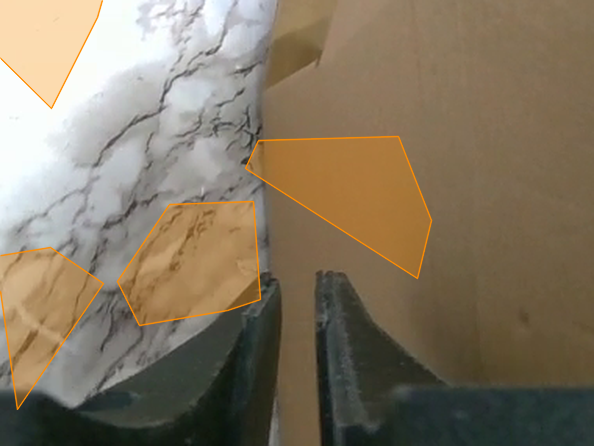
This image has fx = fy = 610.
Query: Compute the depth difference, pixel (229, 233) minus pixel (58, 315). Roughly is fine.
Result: Approx. 4 cm.
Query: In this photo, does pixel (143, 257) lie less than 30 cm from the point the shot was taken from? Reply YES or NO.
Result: YES.
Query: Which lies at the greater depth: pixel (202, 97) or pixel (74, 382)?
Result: Pixel (202, 97).
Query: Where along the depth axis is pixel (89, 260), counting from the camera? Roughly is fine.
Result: Approx. 21 cm.
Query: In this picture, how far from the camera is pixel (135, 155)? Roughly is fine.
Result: Approx. 23 cm.
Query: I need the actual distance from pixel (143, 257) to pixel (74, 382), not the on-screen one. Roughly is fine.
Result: Approx. 5 cm.
